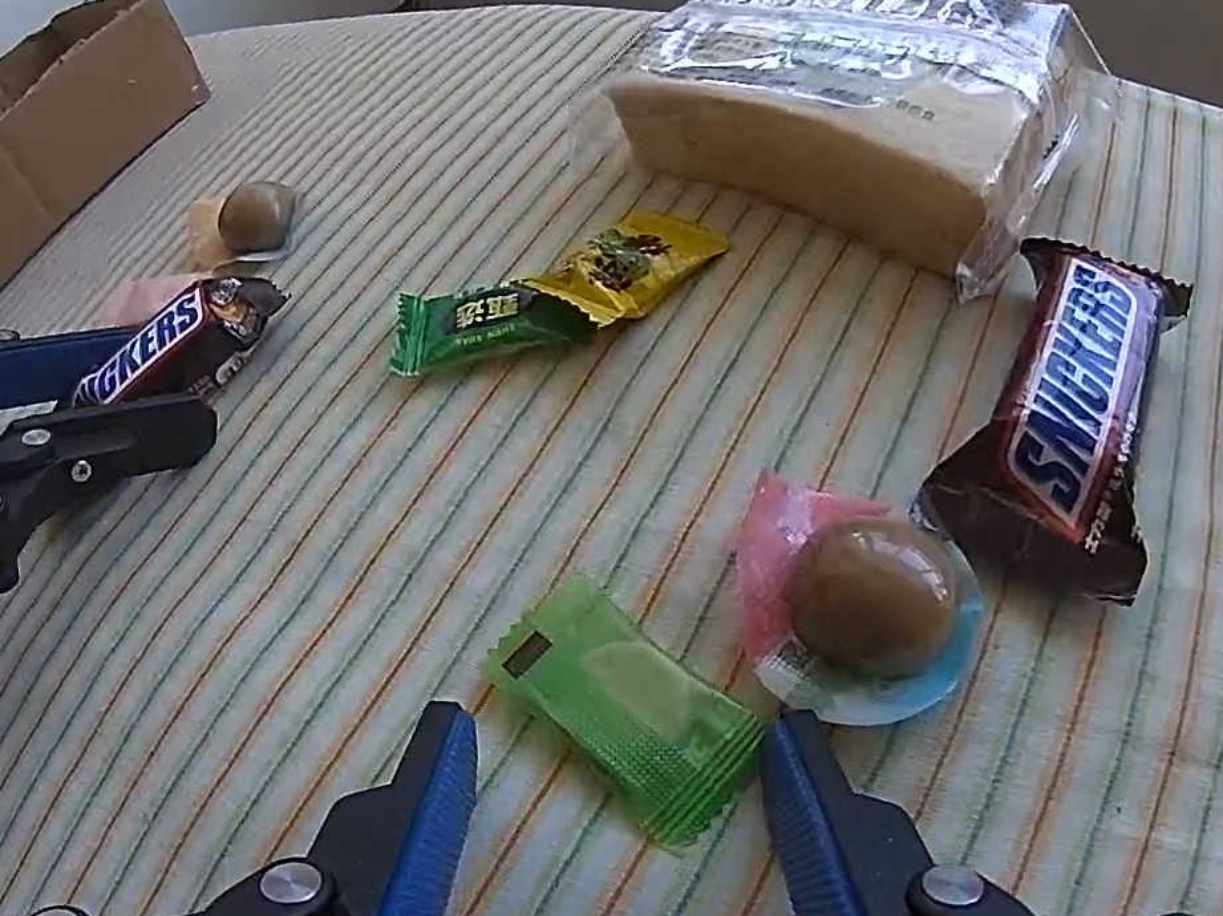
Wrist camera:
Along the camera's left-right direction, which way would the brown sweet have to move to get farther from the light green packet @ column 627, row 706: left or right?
Right.

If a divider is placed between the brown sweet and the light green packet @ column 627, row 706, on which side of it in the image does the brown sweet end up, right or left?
Right.

